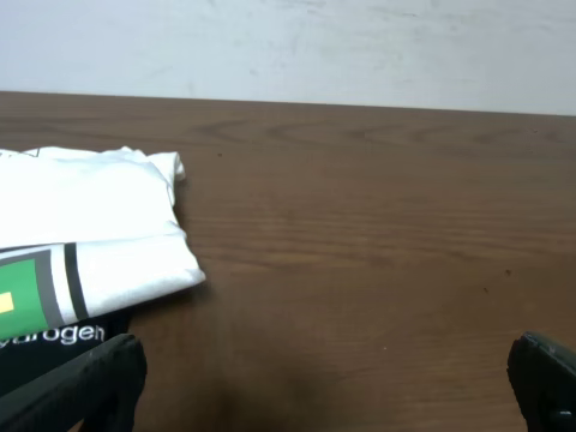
larger camera distance pixel column 105, row 375 or pixel column 69, row 328 ... pixel column 69, row 328
more remote of pixel column 511, row 250 and pixel column 399, row 401 ... pixel column 511, row 250
lens-to-pixel column 1, row 48 distance ... 53.1 cm
estimated 3D distance, pixel column 293, row 123 to pixel column 105, row 375 ... 49.8 cm
